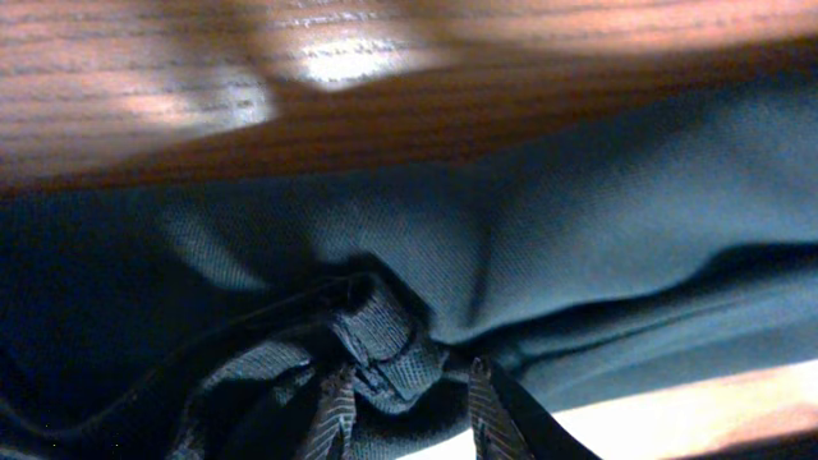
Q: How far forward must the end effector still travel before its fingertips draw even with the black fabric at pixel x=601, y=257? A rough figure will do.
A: 0.03 metres.
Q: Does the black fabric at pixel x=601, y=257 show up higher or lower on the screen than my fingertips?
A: Higher.
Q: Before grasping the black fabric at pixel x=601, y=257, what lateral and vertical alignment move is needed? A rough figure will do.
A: Right by 0.05 metres, up by 0.02 metres.
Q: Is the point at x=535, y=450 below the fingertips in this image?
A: Yes.
